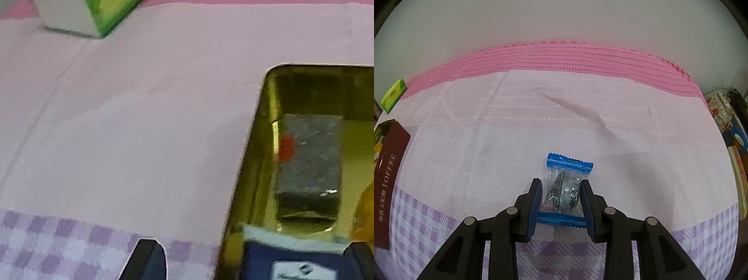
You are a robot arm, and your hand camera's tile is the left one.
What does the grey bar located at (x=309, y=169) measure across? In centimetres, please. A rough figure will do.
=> Approximately 4 centimetres.
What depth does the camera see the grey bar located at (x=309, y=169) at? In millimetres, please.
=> Roughly 237 millimetres.
